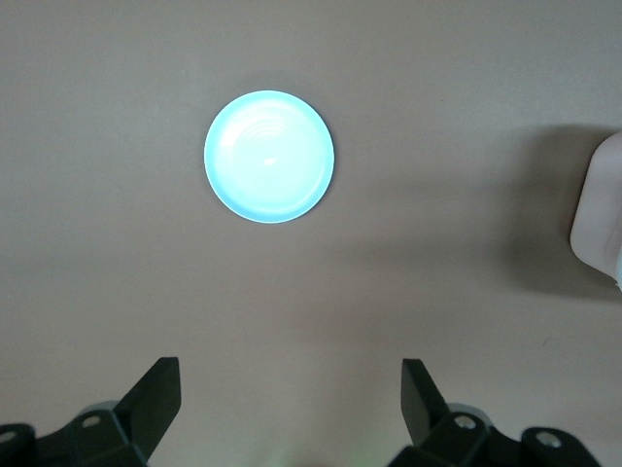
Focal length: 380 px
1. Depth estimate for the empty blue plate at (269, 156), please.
approx. 21.7 in
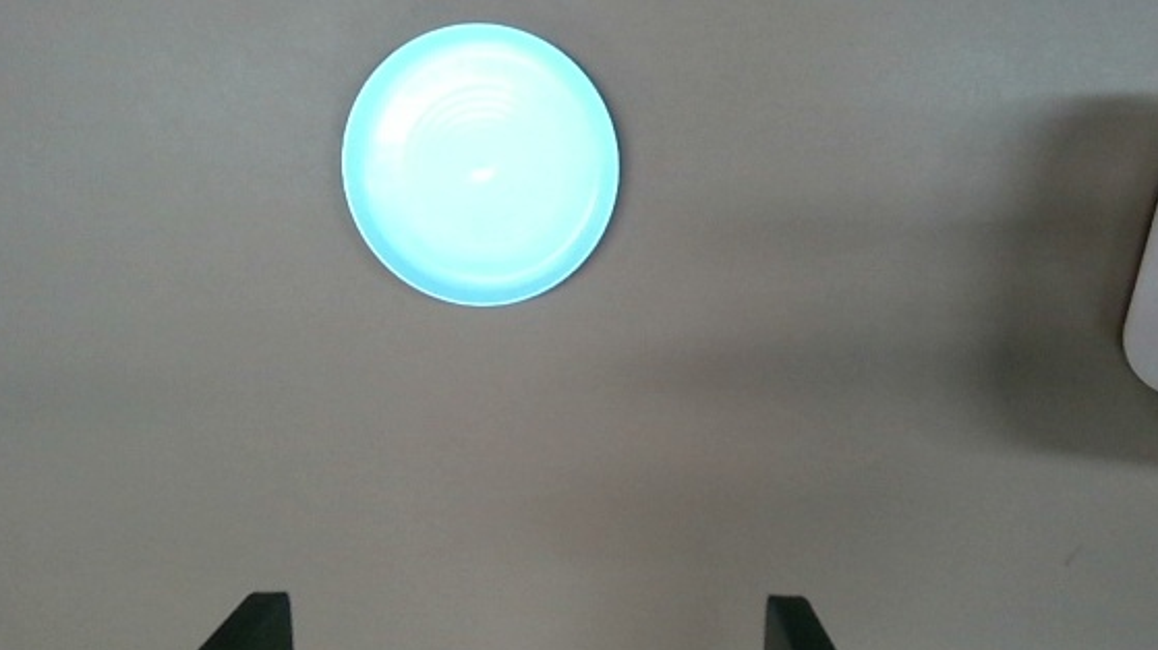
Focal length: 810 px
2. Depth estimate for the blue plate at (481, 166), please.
approx. 21.7 in
